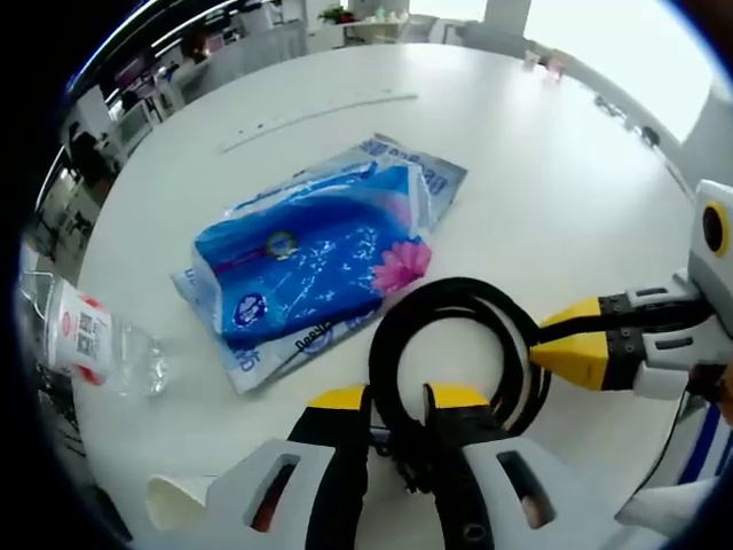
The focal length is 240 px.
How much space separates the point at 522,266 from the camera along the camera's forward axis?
16.5cm

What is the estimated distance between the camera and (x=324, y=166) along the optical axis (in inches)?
7.42

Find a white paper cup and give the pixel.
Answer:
(174, 502)

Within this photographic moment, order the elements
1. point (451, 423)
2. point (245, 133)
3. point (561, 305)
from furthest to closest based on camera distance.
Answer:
point (245, 133) > point (561, 305) > point (451, 423)

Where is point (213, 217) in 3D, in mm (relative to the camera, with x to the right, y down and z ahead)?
(-172, -63, 185)

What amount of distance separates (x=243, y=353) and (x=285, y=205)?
9.0cm

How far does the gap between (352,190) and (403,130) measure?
16.0 cm

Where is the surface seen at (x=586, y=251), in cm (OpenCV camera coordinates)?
(18.6, -2.8, 17.4)

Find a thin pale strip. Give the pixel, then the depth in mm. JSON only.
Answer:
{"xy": [321, 115], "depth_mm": 261}

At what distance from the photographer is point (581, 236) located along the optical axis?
7.12 inches

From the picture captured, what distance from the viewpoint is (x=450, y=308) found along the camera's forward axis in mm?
147

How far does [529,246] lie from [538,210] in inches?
2.01

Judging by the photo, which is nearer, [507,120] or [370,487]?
[370,487]

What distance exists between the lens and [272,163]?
215 millimetres

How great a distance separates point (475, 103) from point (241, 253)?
0.39 meters

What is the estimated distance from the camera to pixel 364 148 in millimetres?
192

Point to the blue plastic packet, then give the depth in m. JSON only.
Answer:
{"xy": [315, 258], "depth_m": 0.137}

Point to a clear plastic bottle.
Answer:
(97,344)

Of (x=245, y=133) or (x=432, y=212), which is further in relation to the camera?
(x=245, y=133)

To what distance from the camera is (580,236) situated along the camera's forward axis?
181 mm

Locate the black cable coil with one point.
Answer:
[458,301]

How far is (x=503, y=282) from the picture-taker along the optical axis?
159mm
